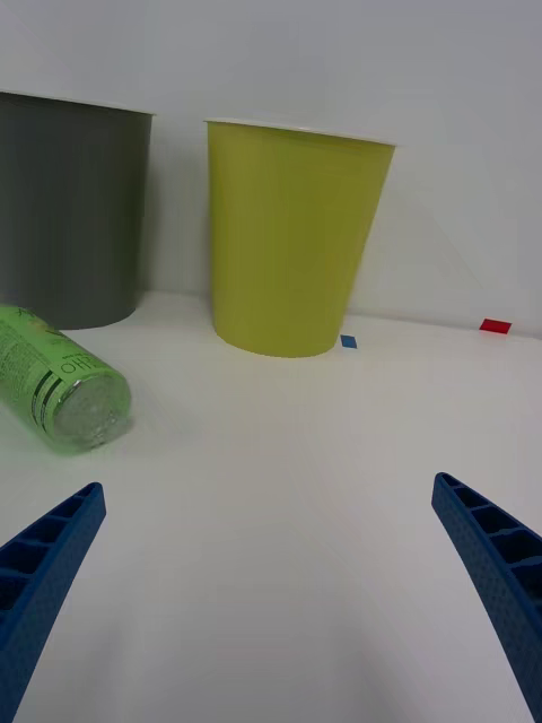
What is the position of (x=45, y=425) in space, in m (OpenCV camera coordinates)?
(-0.149, 0.042, 0.293)

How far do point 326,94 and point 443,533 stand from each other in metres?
0.502

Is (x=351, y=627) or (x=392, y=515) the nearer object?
(x=351, y=627)

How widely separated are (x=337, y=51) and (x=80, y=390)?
1.593 feet

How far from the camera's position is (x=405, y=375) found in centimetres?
50.2

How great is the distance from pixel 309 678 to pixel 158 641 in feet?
0.240

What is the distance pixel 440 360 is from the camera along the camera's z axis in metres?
0.555

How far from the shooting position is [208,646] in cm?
21.0

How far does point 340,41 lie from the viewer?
1.667ft

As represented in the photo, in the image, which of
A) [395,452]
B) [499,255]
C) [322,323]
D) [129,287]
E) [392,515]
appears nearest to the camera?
[392,515]

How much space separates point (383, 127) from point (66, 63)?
0.389 meters

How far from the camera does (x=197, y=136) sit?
0.556m

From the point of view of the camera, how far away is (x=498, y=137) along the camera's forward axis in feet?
1.831

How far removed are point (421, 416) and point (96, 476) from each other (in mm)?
294

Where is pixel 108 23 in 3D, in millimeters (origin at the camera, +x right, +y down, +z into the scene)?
(-183, -387, 501)

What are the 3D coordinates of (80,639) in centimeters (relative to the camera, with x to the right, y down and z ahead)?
(-8.8, 13.0, 20.5)

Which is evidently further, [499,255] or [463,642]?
[499,255]

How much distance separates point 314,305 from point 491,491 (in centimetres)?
24.6

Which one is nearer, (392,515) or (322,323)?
(392,515)

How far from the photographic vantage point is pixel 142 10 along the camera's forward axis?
0.496 m

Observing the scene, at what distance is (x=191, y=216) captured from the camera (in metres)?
0.604

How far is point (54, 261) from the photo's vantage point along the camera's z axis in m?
0.457

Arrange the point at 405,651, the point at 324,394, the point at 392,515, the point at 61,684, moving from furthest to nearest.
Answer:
the point at 324,394, the point at 392,515, the point at 405,651, the point at 61,684
